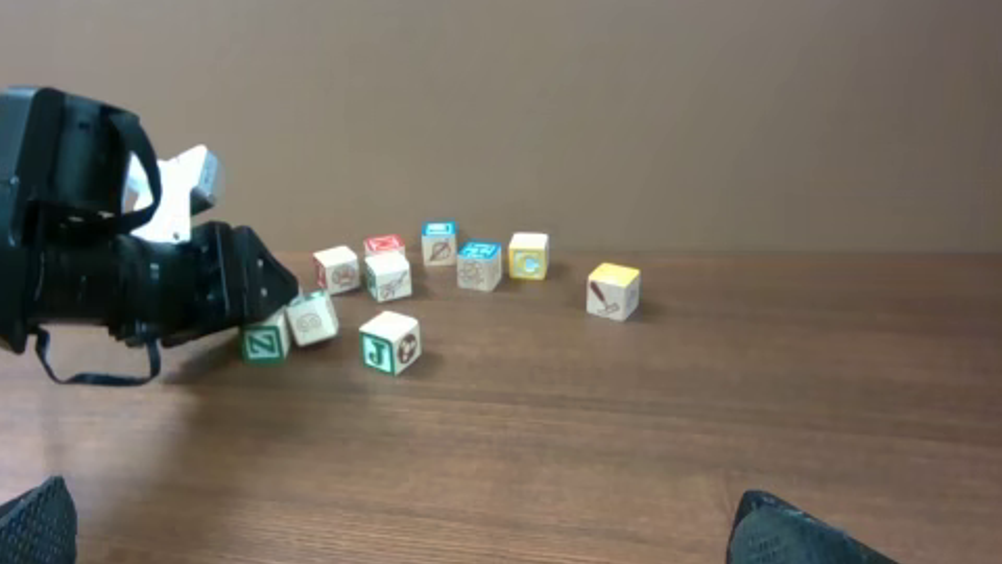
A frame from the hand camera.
[INFO] estimated width of the whitish wooden cube at (389, 335): 0.040 metres
[INFO] the whitish wooden cube at (389, 335) depth: 0.457 metres
